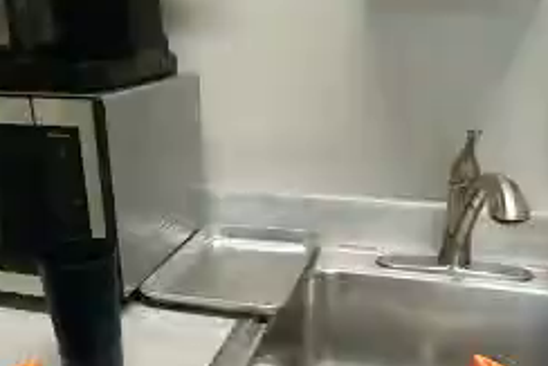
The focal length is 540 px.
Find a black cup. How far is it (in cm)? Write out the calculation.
Location: (86, 324)
Opposite edges: (52, 320), (121, 311)
Apparent span = sqrt((121 - 52)**2 + (320 - 311)**2) = 70 px
Actual span ~ 7.7 cm
Distance from the camera = focal length * actual span / apparent span = 540 * 7.7 / 70 = 59.4 cm
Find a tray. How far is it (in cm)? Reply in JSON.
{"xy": [232, 272], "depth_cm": 94.2}
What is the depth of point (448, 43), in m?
0.92
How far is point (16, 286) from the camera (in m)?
0.80
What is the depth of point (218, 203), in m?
1.11
